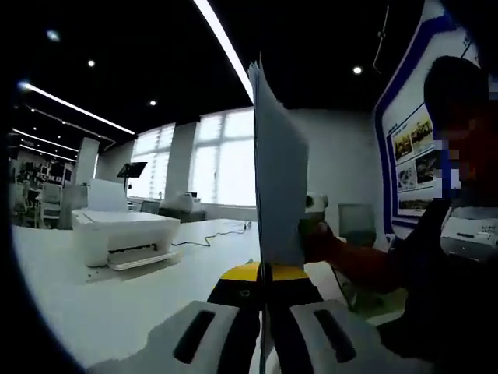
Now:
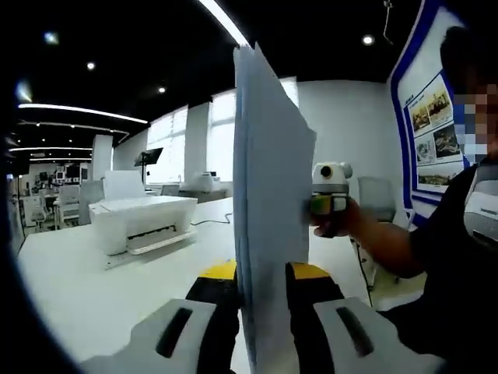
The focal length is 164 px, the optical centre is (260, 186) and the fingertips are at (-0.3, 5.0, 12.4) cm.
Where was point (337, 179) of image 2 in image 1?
[318, 207]
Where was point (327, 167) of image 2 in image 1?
[309, 197]
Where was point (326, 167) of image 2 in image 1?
[308, 197]
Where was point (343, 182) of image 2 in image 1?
[323, 210]
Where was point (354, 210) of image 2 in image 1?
[331, 236]
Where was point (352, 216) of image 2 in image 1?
[330, 243]
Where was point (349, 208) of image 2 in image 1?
[328, 233]
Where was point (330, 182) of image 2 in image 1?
[311, 210]
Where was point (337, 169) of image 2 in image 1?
[317, 198]
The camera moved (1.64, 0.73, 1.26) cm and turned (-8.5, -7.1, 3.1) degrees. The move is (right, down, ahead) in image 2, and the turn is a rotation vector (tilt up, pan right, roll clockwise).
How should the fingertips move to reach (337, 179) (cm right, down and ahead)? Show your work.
In image 1: (318, 207)
Lens distortion: small
Without the rotation = (318, 207) rotated by (8.5, 7.1, -3.1) degrees = (342, 179)
Disparity in x = 342 - 337 = 5 px, too small to triangulate
Depth by eye ~ 29.6 cm
Right of the camera ~ 15.0 cm
Down from the camera ~ -1.4 cm
Offset = (right, down, depth) - fingertips = (15.0, -1.4, 29.6) - (-0.3, 5.0, 12.4) = (15.3, -6.4, 17.2) cm
Would closing now pinch that exact spot? no
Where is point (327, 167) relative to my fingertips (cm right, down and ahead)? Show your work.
In image 1: (309, 197)
Lens distortion: small
Without the rotation = (309, 197) rotated by (8.5, 7.1, -3.1) degrees = (332, 169)
Disparity in x = 332 - 327 = 5 px, too small to triangulate
Depth by eye ~ 31.0 cm
Right of the camera ~ 13.6 cm
Down from the camera ~ -3.8 cm
Offset = (right, down, depth) - fingertips = (13.6, -3.8, 31.0) - (-0.3, 5.0, 12.4) = (13.9, -8.8, 18.6) cm
Would closing now pinch that exact spot? no
